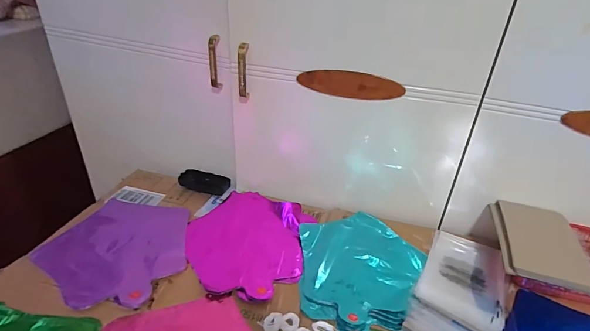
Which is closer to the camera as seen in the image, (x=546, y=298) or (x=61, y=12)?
(x=546, y=298)

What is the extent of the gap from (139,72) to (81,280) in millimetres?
776

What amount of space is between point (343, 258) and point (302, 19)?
1.527ft

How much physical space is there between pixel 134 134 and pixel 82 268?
0.67 meters

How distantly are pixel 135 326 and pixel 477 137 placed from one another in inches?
24.96

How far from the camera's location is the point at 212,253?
25.12 inches

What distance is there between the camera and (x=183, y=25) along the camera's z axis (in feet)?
4.09

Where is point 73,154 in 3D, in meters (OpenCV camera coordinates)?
(-0.603, -0.033, 1.009)

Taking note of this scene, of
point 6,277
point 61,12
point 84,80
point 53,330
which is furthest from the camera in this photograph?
point 84,80

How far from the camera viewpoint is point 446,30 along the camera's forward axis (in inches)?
26.33

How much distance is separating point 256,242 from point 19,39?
892 millimetres

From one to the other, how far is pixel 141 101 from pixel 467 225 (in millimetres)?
1044

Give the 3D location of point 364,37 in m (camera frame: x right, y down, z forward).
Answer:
(0.143, -0.262, 0.695)

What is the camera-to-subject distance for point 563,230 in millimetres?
586

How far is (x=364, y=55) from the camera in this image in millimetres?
711

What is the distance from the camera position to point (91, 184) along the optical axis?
3.484 feet

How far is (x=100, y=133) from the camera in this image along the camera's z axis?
108.1 centimetres

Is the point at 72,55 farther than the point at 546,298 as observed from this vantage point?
Yes

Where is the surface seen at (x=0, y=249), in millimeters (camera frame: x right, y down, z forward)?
(-652, 185, 843)

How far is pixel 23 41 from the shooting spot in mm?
1005

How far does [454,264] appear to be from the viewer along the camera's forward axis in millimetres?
630

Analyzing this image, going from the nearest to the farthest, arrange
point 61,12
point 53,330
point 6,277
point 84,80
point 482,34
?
point 53,330 < point 6,277 < point 482,34 < point 61,12 < point 84,80
